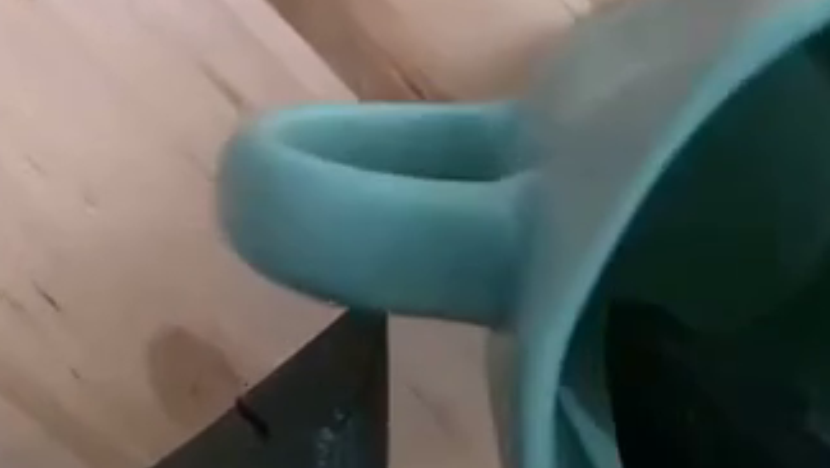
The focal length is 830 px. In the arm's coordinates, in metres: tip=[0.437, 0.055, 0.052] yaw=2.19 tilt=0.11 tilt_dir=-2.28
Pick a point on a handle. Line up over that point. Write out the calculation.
Handle: at (358, 205)
Spot straight below the gripper: (506, 333)
Error right in the picture ≈ -0.017 m
Error up in the picture ≈ 0.023 m
Picture right, in the arm's axes = (cos(yaw), sin(yaw)) = (cos(2.19), sin(2.19)) = (-0.580, 0.814)
Picture up, in the arm's axes = (-sin(yaw), cos(yaw)) = (-0.814, -0.580)
Move = error right · picture right + error up · picture up = -0.017 · (-0.580, 0.814) + 0.023 · (-0.814, -0.580) = (-0.009, -0.027) m
Goal = tip + move = (0.437, 0.055) + (-0.009, -0.027) = (0.428, 0.028) m
Length of the move = √((-0.009)² + (-0.027)²) = 0.028 m
Lined up already (within 0.02 m)? 0.028 ≥ 0.02, so no
